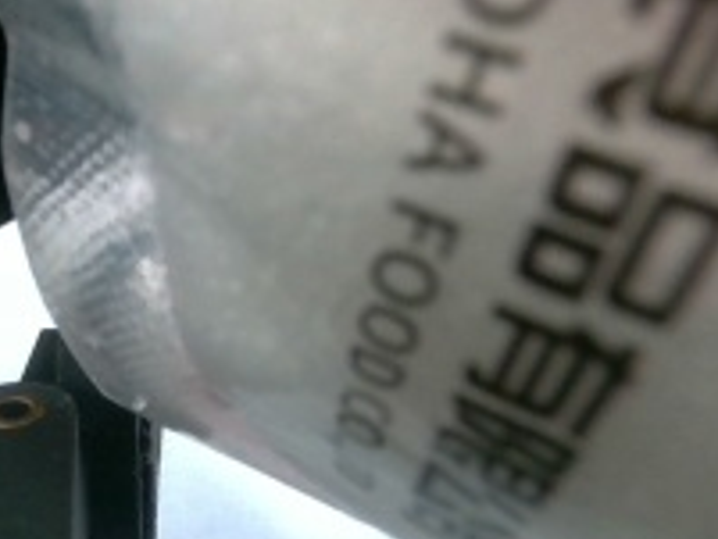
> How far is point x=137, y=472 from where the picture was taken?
9.6 cm
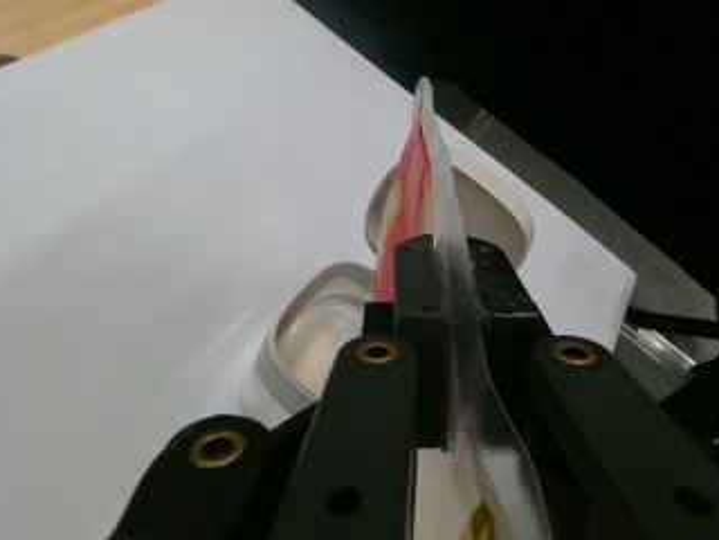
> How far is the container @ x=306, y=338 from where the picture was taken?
26.5 cm
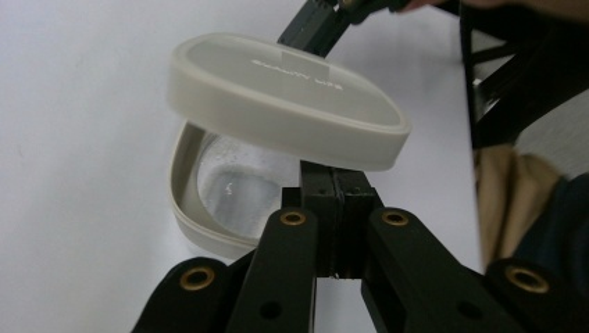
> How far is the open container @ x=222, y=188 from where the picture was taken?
21.8 cm
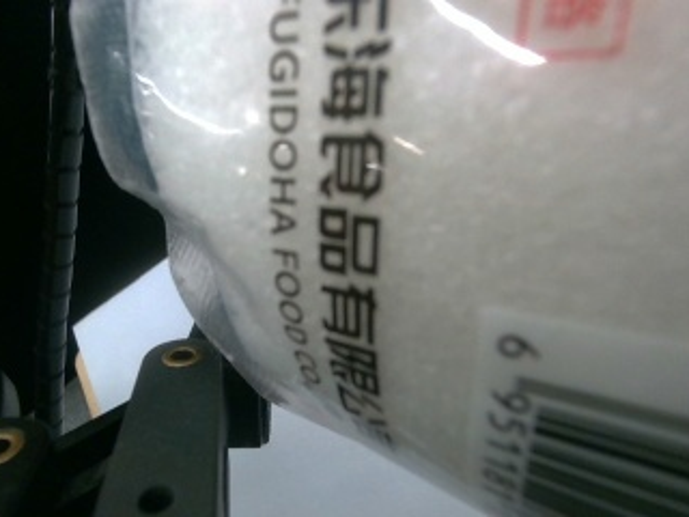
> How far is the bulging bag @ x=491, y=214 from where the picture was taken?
4.7 cm
